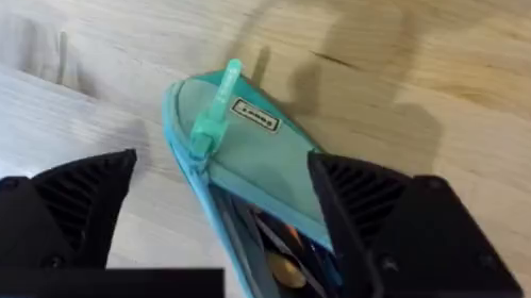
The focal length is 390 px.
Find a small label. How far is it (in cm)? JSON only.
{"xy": [245, 109], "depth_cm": 26.2}
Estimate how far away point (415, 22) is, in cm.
26.2
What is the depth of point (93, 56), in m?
0.324
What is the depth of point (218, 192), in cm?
22.1
